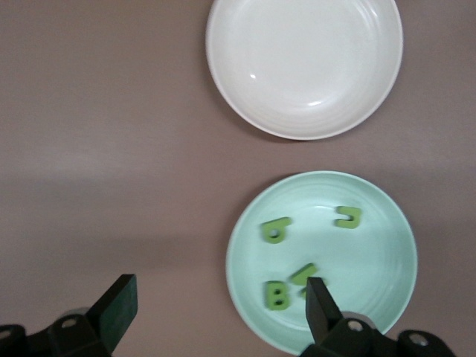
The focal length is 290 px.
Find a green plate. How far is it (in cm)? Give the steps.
Position in the image: (364, 254)
Edges: (227, 281), (413, 235)
Span in the image = sqrt((413 - 227)^2 + (281 - 235)^2) = 192 px
Real span: about 19.7 cm
Depth = focal length * real span / span in the image = 290 * 19.7 / 192 = 29.8 cm
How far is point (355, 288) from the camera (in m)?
0.32
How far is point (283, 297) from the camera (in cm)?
31.2
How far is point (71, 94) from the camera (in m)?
0.31
